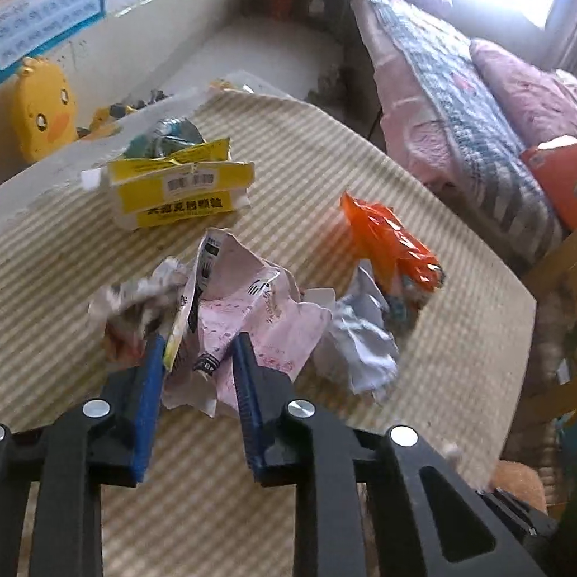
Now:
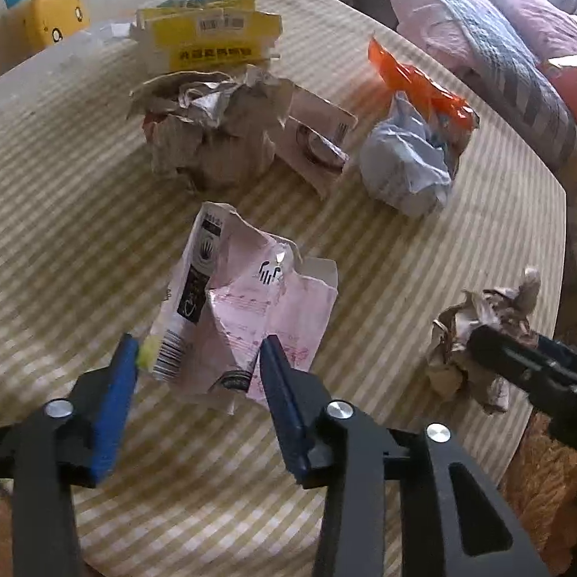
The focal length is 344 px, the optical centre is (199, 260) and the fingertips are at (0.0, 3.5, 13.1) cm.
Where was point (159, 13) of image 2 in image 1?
[127, 170]
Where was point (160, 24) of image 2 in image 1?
[126, 187]
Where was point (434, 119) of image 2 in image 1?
[397, 283]
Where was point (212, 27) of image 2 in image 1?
[180, 186]
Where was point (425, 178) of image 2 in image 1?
[367, 376]
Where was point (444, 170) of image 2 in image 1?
[391, 356]
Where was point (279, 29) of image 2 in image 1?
[251, 179]
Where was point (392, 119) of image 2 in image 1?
[351, 296]
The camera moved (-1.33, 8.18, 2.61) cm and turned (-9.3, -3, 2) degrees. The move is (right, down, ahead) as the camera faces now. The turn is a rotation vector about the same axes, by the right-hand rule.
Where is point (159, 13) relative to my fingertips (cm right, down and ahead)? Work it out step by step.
Same point in image 1: (127, 170)
Lens distortion: too large to triangulate
Estimated depth ≈ 21.5 cm
Right of the camera ≈ -3.1 cm
Down from the camera ≈ -19.2 cm
From the fingertips = (right, down, depth) - fingertips = (-3.1, -19.2, 21.5) - (0.0, 3.5, 13.1) = (-3.1, -22.7, 8.4) cm
Between the fingers? no
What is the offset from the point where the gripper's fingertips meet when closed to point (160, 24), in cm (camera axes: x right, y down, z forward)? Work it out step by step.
Same point in image 1: (126, 187)
Lens distortion: too large to triangulate
Estimated depth ≈ 20.5 cm
Right of the camera ≈ -2.9 cm
Down from the camera ≈ -17.1 cm
From the fingertips = (right, down, depth) - fingertips = (-2.9, -17.1, 20.5) - (0.0, 3.5, 13.1) = (-2.9, -20.6, 7.4) cm
Between the fingers? no
